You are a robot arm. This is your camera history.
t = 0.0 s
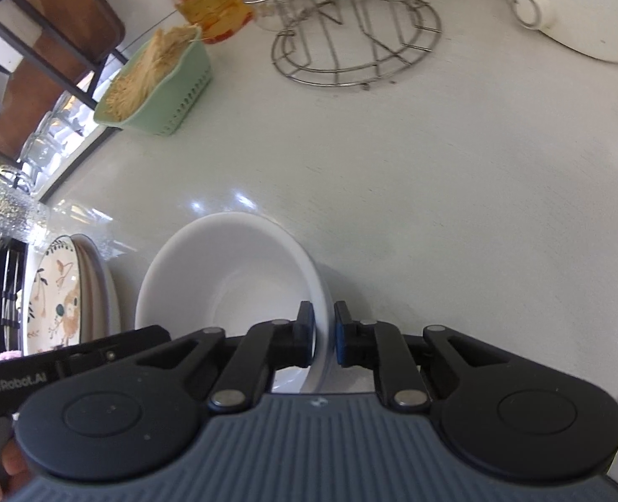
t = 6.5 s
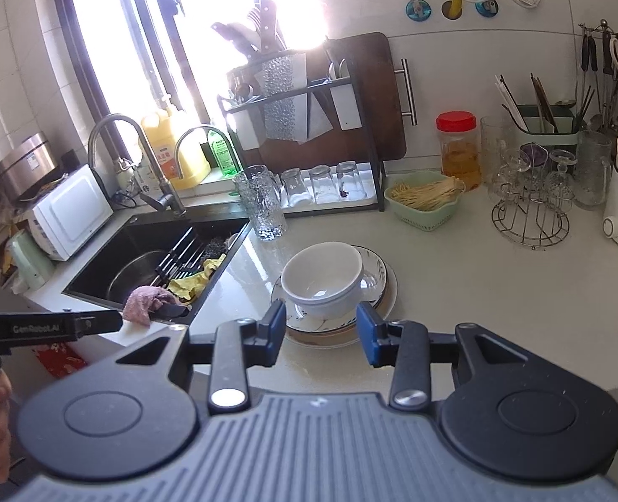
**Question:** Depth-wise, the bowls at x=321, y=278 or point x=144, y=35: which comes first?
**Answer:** the bowls at x=321, y=278

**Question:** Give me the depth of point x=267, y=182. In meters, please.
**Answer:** 0.63 metres

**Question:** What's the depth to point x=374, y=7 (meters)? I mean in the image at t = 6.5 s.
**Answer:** 0.51 metres

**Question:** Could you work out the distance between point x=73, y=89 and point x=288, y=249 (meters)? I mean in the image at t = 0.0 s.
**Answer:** 0.37 metres

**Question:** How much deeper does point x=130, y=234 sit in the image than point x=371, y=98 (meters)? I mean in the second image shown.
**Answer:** 0.48 metres

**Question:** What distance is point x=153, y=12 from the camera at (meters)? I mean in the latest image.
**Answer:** 0.71 metres

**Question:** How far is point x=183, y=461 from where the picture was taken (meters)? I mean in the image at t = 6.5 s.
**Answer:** 0.04 metres

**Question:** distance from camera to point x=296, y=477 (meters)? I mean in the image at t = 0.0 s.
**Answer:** 0.04 metres

